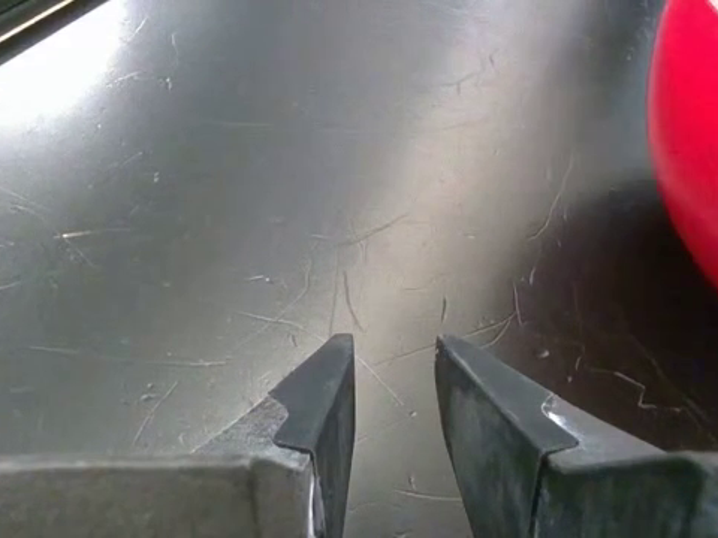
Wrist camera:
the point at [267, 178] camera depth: 8.3 inches
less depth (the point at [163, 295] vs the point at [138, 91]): The point at [163, 295]
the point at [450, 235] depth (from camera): 8.0 inches
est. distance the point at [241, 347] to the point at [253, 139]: 4.1 inches
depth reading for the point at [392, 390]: 6.5 inches
